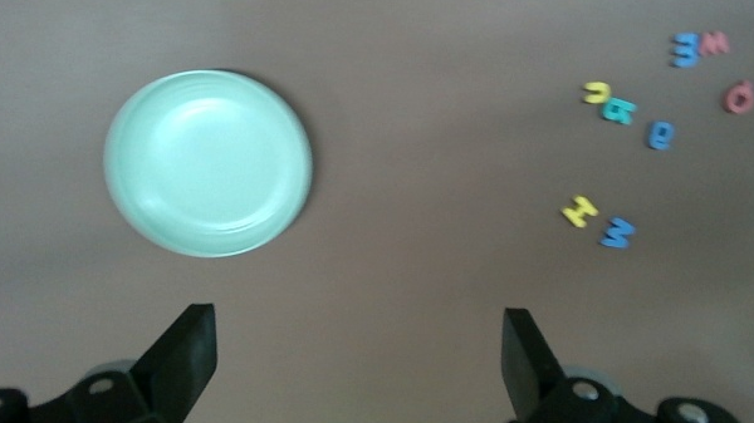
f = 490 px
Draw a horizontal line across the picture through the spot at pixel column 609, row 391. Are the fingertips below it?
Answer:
No
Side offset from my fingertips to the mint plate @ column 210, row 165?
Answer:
Left: 184 millimetres
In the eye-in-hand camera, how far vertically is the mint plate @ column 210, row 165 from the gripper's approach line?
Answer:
Up: 13 millimetres
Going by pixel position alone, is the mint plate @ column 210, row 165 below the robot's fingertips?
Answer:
No
